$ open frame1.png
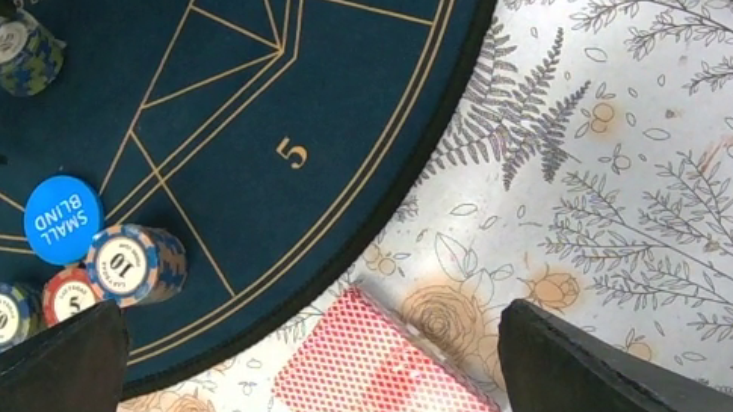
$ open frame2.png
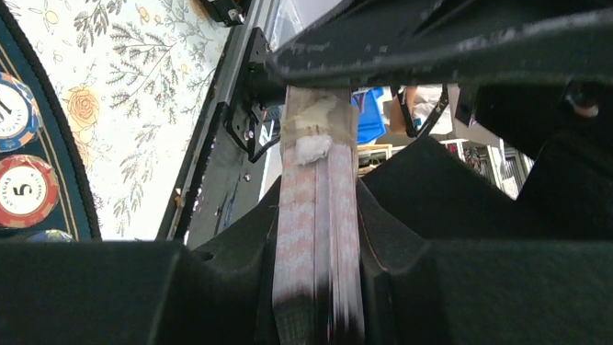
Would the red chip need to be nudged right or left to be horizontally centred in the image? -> right
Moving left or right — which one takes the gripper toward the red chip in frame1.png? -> left
